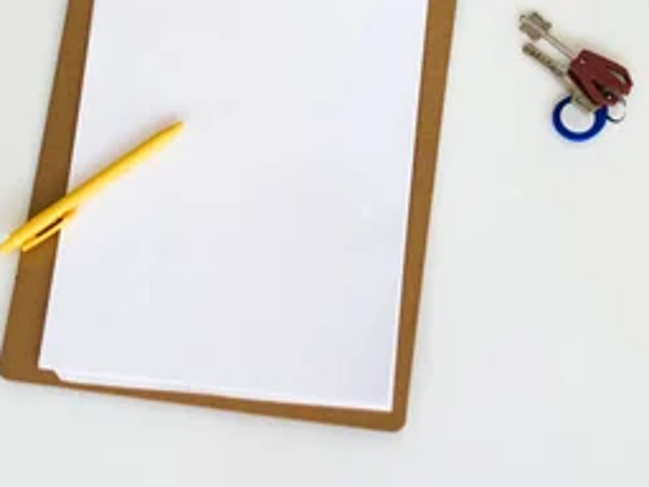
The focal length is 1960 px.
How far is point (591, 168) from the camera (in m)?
1.209
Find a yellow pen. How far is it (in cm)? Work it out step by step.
Location: (84, 194)
Edges: (1, 252), (183, 123)
Span in pixels = √((183 − 1)² + (252 − 123)²) = 223 px
True span ≈ 13.7 cm
Depth = focal length × true span ÷ span in pixels = 1960 × 13.7 ÷ 223 = 120.4 cm
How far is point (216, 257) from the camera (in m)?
1.191
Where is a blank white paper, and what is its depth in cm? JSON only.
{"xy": [242, 178], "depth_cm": 120.3}
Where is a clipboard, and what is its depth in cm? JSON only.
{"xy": [69, 117], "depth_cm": 123.0}
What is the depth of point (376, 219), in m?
1.198
